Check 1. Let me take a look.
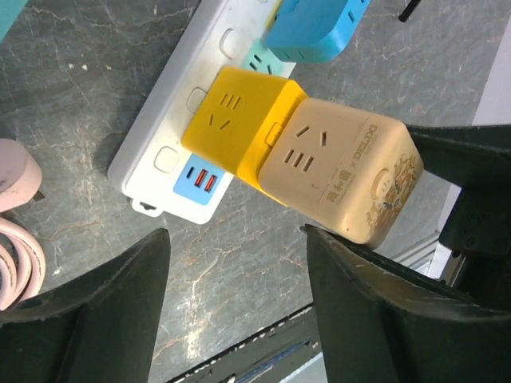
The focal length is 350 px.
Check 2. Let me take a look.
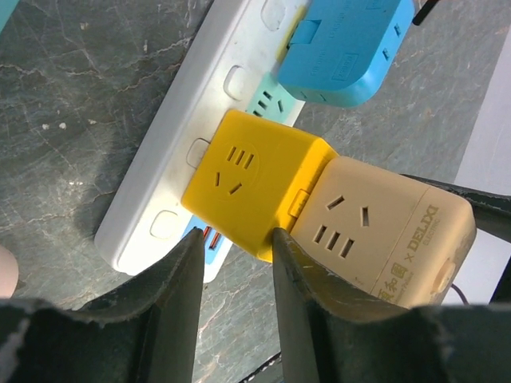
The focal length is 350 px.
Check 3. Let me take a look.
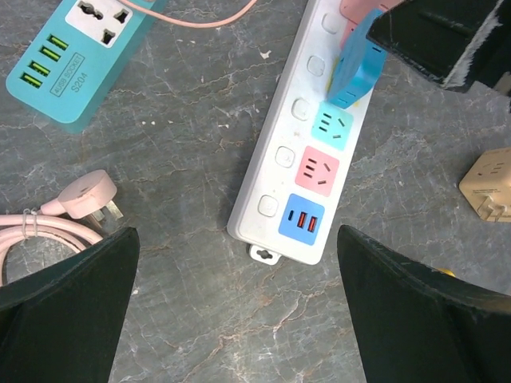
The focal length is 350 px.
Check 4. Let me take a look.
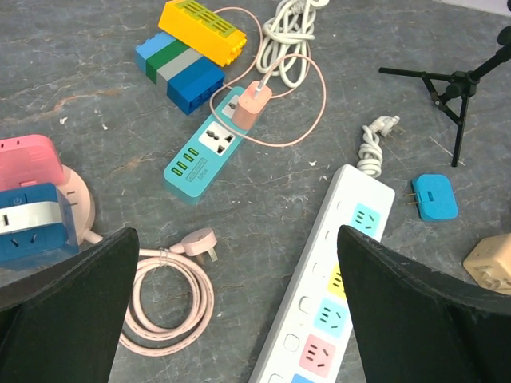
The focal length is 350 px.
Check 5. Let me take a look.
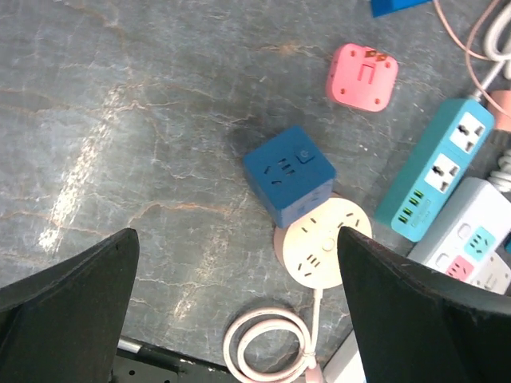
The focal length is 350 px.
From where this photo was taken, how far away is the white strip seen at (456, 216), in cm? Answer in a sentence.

Its depth is about 39.6 centimeters.

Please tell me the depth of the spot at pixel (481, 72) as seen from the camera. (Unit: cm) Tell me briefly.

Around 39.4 centimeters.

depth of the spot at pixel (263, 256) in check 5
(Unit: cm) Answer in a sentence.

It's about 37.4 centimeters away.

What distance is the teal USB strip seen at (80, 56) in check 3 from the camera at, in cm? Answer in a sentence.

The camera is 22.7 centimeters from the teal USB strip seen at (80, 56) in check 3.

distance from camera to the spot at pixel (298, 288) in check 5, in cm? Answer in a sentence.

I'd estimate 39.5 centimeters.

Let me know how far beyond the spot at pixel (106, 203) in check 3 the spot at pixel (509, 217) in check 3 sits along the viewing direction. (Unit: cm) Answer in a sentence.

The spot at pixel (509, 217) in check 3 sits 12.5 centimeters further back.

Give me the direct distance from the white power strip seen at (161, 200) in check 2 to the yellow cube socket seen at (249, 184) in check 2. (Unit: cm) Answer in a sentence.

My estimate is 4.8 centimeters.

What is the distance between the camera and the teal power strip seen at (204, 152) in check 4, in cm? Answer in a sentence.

The camera is 39.9 centimeters from the teal power strip seen at (204, 152) in check 4.

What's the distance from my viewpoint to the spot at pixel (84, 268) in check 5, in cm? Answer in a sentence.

That's 9.7 centimeters.

